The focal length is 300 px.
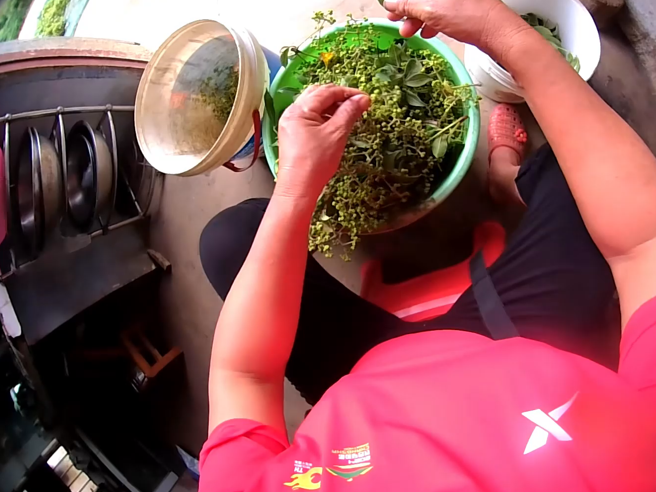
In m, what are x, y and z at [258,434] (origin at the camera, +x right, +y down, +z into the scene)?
(-0.069, 0.162, 0.224)

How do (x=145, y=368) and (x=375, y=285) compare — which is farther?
(x=145, y=368)

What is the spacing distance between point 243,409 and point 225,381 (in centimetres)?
3.7

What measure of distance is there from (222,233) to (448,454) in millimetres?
367

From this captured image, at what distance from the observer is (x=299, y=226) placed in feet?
0.964

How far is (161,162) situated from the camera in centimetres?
53.9

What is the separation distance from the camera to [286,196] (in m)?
0.283

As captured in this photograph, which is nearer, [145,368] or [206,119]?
[206,119]

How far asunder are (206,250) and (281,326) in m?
0.175

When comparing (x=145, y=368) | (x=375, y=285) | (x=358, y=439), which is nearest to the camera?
(x=358, y=439)

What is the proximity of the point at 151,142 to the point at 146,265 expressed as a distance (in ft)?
2.165

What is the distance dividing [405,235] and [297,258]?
540mm

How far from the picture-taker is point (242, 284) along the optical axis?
11.78 inches

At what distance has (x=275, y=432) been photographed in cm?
23.3

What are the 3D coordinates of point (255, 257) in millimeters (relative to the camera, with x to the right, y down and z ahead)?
(-73, 11, 295)

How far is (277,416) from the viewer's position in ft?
0.875

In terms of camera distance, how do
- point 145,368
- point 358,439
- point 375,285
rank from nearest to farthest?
1. point 358,439
2. point 375,285
3. point 145,368

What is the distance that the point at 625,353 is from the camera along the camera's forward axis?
12.4cm

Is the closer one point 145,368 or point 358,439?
point 358,439

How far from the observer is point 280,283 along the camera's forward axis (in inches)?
11.54

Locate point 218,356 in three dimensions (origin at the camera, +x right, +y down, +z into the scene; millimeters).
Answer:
(-122, 114, 294)

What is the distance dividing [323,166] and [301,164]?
22 mm

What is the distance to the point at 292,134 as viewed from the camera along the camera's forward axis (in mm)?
274
